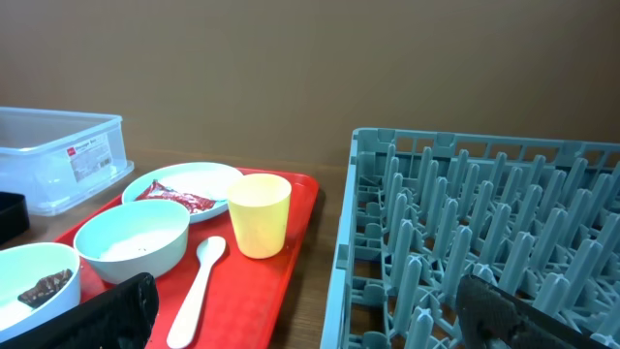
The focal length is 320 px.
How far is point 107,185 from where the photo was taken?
1.782ft

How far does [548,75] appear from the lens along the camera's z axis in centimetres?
50.0

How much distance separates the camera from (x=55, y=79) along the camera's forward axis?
0.693 m

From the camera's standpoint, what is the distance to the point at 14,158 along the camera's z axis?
41.8 centimetres

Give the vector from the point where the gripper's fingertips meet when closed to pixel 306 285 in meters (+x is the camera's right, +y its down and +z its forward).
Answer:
(0.000, 0.088, 0.251)

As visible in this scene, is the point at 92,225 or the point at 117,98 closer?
the point at 92,225

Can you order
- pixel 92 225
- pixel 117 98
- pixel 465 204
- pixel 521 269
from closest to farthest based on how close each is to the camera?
pixel 521 269 → pixel 92 225 → pixel 465 204 → pixel 117 98

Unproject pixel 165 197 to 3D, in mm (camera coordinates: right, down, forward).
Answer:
(-216, 36, 478)

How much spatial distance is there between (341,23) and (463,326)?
53.0cm

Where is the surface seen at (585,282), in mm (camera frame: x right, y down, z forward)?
(255, 99, 285)

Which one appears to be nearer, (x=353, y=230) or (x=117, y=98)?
(x=353, y=230)

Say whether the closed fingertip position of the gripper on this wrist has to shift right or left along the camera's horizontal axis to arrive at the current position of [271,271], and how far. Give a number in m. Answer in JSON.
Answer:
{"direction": "left", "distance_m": 0.040}

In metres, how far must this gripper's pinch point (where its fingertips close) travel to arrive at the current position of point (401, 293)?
0.207

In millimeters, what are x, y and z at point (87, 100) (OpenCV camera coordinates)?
(-493, -165, 700)

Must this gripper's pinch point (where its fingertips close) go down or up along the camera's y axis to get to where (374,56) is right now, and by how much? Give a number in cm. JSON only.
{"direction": "up", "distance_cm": 23.6}

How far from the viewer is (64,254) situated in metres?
0.319

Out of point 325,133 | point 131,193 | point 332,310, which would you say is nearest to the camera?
point 332,310

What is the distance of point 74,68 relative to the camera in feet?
2.204

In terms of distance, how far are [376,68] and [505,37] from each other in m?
0.201

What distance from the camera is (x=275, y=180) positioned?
0.388 m

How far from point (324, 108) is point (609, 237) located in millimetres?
436

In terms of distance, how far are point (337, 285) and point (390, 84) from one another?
0.430 metres

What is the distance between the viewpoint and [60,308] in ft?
0.896

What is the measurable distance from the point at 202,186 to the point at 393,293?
35.7cm

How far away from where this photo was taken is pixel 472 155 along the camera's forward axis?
526 mm

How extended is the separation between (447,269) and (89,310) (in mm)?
314

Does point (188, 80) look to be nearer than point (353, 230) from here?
No
